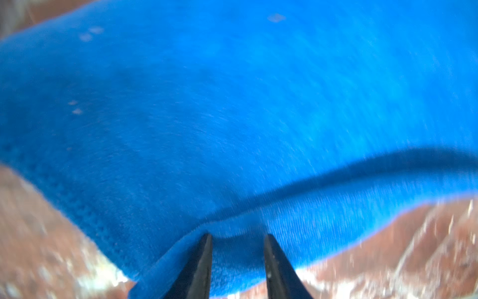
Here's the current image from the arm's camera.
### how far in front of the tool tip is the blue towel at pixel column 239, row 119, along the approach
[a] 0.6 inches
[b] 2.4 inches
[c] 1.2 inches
[c]

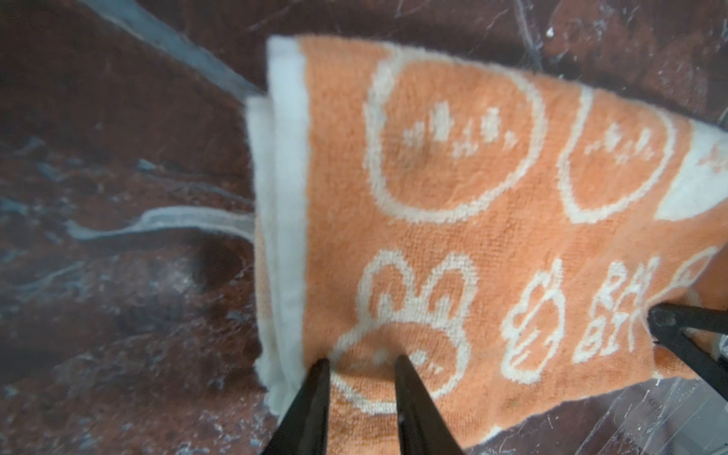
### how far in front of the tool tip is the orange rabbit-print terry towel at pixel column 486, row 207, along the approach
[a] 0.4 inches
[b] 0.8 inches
[a]

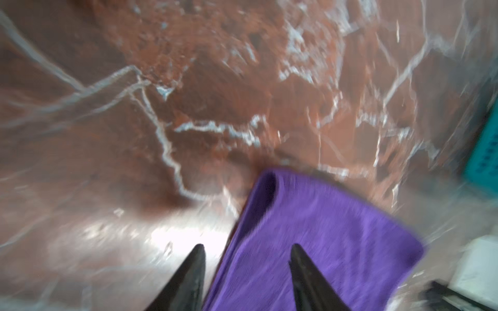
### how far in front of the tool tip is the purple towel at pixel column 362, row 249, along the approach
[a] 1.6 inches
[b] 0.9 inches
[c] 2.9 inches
[c]

